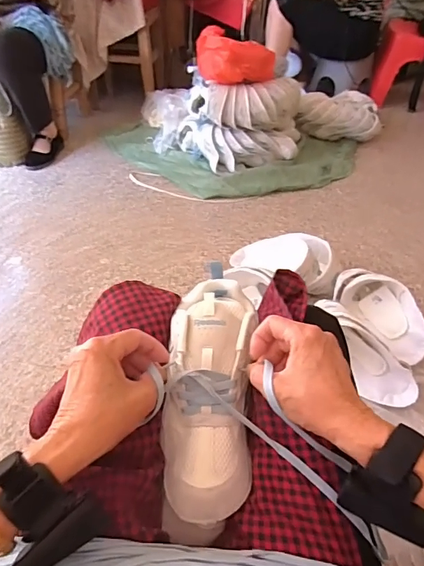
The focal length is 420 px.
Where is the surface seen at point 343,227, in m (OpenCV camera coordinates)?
(0.416, -0.176, 1.321)

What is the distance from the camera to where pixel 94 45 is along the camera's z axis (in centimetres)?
168.7

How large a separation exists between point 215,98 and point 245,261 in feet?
1.926

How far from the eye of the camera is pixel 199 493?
1.212 feet

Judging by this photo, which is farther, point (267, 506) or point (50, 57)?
point (50, 57)

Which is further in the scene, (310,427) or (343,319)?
(343,319)

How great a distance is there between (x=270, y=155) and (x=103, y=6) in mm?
867

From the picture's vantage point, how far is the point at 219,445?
38.9 centimetres

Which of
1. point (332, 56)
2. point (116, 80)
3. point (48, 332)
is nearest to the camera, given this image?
point (48, 332)

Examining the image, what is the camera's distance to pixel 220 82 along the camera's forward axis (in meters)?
1.342

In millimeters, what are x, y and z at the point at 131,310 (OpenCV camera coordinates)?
(-88, 30, 458)

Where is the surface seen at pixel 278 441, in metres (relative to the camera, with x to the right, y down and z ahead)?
(0.063, 0.150, 0.397)

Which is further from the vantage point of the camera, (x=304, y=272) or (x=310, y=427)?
(x=304, y=272)

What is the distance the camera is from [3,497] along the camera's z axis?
0.279 meters

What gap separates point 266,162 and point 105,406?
1.350 metres

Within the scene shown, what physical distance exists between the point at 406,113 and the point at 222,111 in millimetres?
1051

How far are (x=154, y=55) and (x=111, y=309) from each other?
5.521ft

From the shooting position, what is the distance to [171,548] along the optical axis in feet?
1.090

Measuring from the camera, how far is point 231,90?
1.363 metres

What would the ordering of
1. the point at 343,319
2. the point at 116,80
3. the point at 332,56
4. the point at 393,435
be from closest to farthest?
1. the point at 393,435
2. the point at 343,319
3. the point at 332,56
4. the point at 116,80

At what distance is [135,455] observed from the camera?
39.1 centimetres

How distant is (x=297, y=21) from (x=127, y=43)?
712 millimetres

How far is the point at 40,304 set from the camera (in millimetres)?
1070
